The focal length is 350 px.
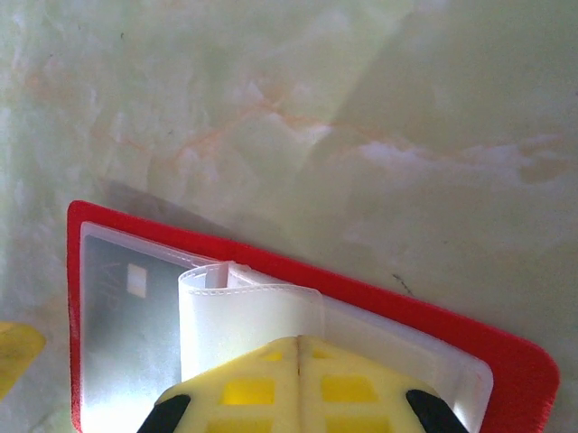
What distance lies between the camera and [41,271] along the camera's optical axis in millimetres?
182

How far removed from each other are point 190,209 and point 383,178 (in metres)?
0.068

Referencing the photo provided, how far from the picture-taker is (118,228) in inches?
4.89

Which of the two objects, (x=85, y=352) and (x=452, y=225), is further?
(x=85, y=352)

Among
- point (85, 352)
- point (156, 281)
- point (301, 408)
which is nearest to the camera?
point (301, 408)

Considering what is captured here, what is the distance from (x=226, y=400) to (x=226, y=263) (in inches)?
1.75

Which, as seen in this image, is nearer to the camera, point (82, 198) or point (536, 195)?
point (536, 195)

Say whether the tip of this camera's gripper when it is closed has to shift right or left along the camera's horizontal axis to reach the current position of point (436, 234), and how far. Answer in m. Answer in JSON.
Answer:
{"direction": "right", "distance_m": 0.032}

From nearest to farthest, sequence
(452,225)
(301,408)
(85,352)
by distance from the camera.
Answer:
1. (301,408)
2. (452,225)
3. (85,352)

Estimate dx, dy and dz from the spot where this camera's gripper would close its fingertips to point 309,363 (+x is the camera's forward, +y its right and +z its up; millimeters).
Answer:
(-18, 2, 5)

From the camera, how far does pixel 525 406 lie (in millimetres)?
73

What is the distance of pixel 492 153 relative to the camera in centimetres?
7.4

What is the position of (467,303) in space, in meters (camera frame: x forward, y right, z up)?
(0.080, 0.040, -0.020)

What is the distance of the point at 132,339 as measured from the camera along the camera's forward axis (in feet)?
0.415

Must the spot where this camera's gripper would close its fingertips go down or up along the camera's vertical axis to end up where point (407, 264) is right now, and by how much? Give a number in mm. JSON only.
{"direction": "up", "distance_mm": 25}

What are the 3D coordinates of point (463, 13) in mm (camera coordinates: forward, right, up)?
(74, 37, 43)

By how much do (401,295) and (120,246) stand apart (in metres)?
0.094

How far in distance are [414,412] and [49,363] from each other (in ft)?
0.686

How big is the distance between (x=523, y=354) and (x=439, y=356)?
0.054 ft

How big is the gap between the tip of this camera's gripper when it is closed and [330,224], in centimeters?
3.6

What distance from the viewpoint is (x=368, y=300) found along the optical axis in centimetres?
8.9

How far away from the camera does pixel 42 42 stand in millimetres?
157

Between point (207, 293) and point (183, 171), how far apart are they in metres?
0.044

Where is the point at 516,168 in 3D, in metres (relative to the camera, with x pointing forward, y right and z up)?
(0.072, 0.047, 0.010)

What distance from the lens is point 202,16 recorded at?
0.109 metres

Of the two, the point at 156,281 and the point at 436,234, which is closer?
the point at 436,234

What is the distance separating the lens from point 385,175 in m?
0.086
